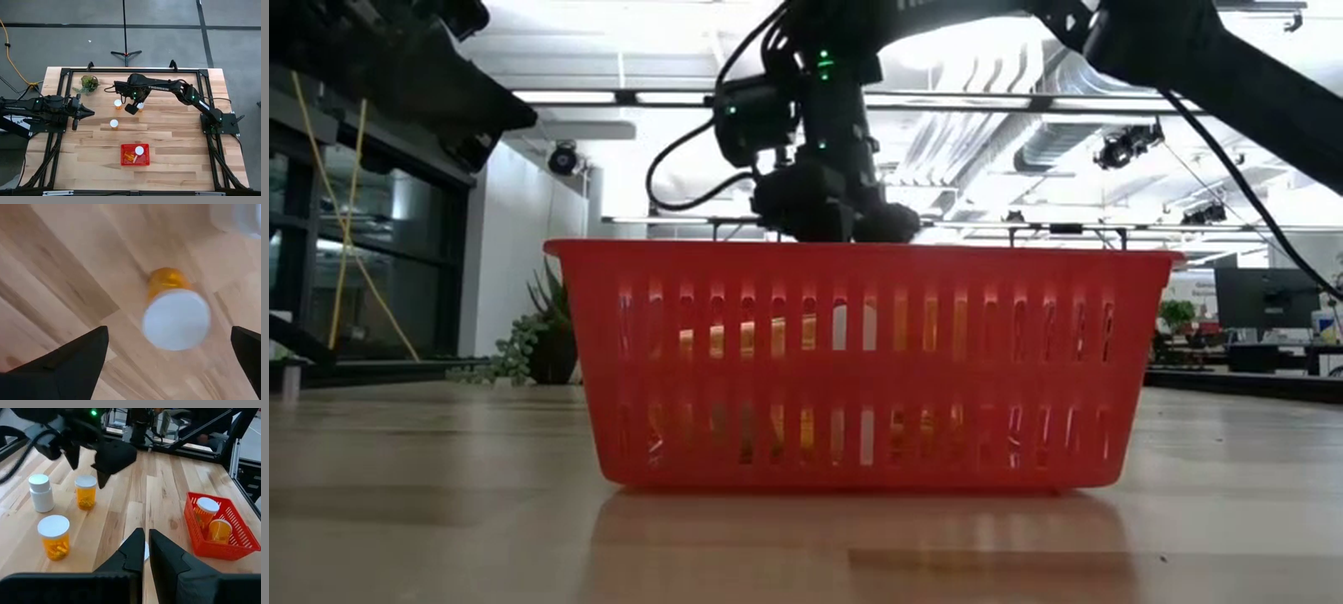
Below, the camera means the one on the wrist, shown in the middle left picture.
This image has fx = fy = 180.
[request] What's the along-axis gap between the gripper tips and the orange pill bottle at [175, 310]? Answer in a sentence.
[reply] Moving straight along its axis, the tool tip reaches the level of the orange pill bottle at [175, 310] after 0.9 centimeters.
